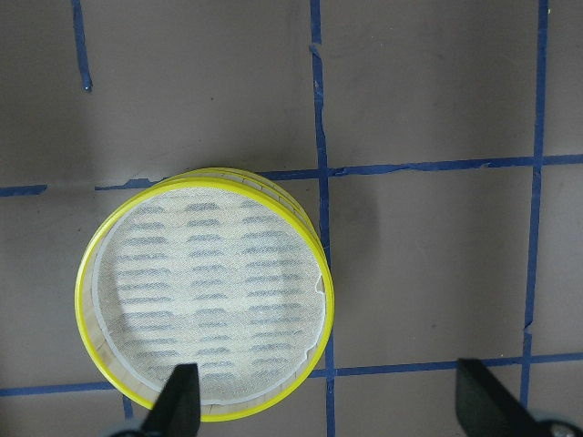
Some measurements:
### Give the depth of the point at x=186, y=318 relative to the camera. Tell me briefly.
I'd say 40.4 cm.

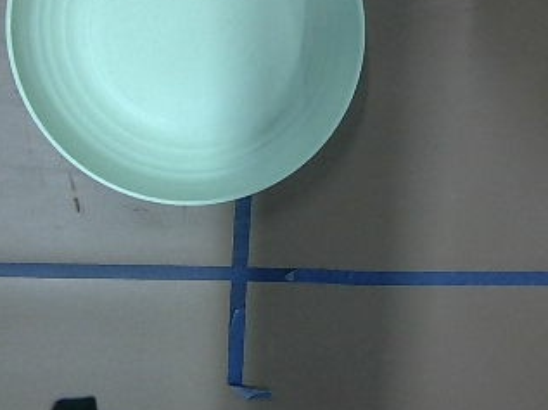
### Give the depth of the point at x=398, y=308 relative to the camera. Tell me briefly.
I'd say 54.4 cm.

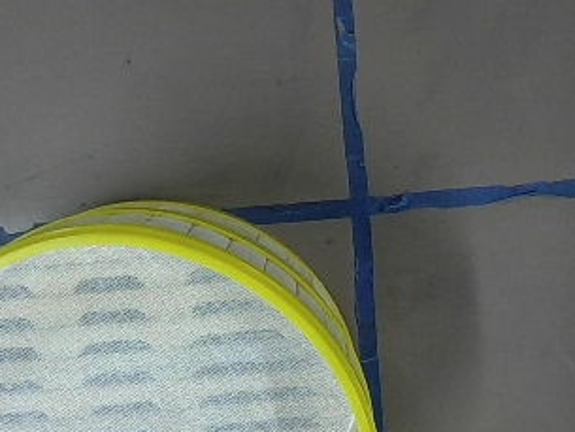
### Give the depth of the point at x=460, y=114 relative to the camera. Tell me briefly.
I'd say 46.1 cm.

